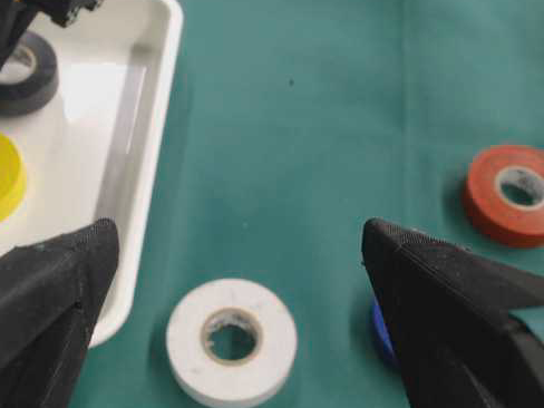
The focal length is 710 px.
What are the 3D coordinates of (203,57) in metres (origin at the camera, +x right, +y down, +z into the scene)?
(-0.054, -0.115, 0.556)

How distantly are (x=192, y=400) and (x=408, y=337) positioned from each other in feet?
0.958

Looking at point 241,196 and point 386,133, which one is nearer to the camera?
point 241,196

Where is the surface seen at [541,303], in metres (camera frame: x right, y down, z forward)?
(0.039, 0.014, 0.104)

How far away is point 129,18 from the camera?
54.2 cm

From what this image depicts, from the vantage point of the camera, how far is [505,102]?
0.559 m

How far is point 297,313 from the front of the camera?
445 mm

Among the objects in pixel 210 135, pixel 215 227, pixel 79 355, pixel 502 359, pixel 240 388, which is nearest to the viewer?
pixel 502 359

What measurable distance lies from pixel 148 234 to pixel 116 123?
0.324ft

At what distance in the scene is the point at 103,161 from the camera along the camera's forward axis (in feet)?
1.623

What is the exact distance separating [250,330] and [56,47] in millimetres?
281

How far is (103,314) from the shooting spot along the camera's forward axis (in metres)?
0.401

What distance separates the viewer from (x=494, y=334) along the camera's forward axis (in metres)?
0.097

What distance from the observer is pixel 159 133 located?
46.5cm

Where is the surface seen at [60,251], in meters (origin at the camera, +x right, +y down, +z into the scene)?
(-0.040, 0.009, 0.134)

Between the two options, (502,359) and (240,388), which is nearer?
(502,359)

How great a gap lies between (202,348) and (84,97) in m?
0.223

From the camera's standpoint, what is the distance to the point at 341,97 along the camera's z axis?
54.6cm

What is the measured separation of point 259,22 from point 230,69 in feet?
0.191

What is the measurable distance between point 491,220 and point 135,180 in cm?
23.5

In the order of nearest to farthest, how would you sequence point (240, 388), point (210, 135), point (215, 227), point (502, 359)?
point (502, 359)
point (240, 388)
point (215, 227)
point (210, 135)

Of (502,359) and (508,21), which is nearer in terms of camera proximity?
(502,359)

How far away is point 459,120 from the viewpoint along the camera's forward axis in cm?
54.4
